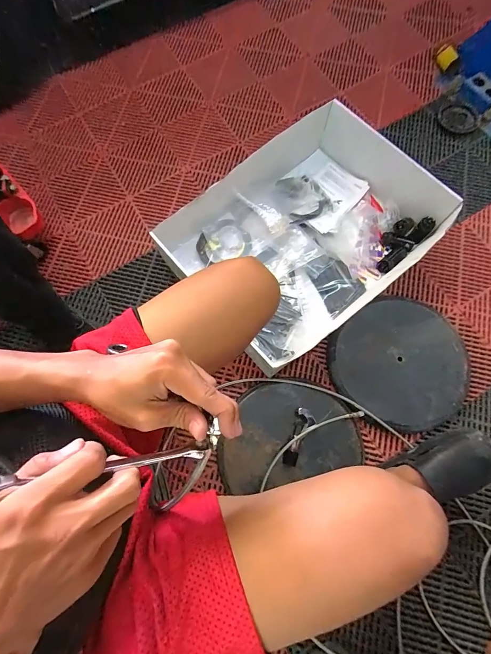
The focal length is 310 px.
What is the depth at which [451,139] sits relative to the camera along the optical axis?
1.012 m

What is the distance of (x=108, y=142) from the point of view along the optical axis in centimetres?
101.2

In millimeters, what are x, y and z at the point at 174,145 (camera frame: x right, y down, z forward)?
(-238, -602, 1032)

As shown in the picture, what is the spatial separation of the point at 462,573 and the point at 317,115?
1.132 metres

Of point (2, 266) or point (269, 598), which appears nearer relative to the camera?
point (269, 598)

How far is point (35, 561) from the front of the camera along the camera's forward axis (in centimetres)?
16.7

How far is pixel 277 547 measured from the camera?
268 mm

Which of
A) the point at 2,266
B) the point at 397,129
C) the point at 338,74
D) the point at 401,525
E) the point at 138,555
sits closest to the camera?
the point at 401,525

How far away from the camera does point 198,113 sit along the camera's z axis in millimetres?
1067

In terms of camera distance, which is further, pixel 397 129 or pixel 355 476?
pixel 397 129

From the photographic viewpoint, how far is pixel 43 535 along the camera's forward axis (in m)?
0.170

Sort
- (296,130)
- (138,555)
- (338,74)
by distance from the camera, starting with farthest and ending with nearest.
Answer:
(338,74), (296,130), (138,555)

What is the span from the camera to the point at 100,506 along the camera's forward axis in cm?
18.9

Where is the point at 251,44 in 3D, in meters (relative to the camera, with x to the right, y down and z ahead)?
(0.020, -1.072, 1.192)

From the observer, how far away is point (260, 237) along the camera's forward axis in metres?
0.846

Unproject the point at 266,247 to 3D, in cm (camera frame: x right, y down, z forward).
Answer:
(5.6, -21.1, 83.1)

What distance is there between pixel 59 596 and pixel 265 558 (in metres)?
0.165

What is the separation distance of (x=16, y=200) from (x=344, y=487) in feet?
3.170

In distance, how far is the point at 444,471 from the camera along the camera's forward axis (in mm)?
582

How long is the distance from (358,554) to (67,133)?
53.77 inches

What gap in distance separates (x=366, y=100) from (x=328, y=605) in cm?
133.5

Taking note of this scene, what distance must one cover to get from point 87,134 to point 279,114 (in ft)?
2.168

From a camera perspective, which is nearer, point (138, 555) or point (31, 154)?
point (138, 555)
